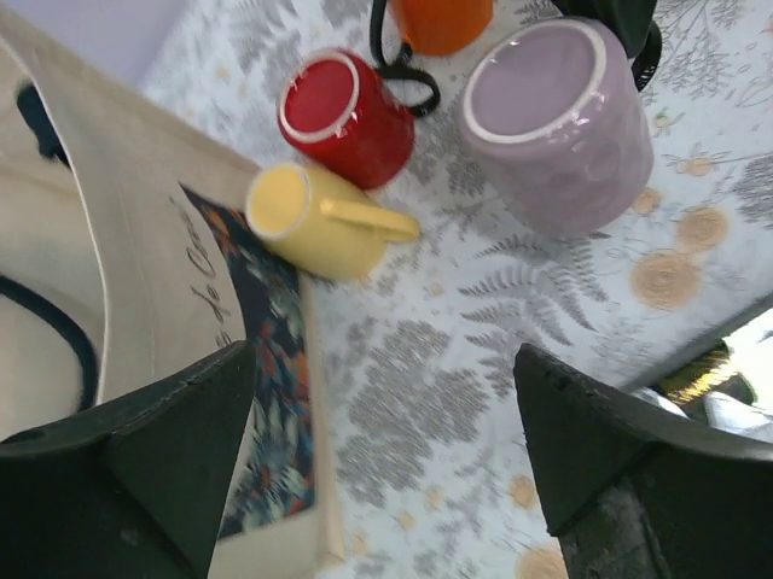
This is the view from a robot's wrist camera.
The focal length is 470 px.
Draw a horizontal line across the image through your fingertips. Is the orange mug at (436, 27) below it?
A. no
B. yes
A
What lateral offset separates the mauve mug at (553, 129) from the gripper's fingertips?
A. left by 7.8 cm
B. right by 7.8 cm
B
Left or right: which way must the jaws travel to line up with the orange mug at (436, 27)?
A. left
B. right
B
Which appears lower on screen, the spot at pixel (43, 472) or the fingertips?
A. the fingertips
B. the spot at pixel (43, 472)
B
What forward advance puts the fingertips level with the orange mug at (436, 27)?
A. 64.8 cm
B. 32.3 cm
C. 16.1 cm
B
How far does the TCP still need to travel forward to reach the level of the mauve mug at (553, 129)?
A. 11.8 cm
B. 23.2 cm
A
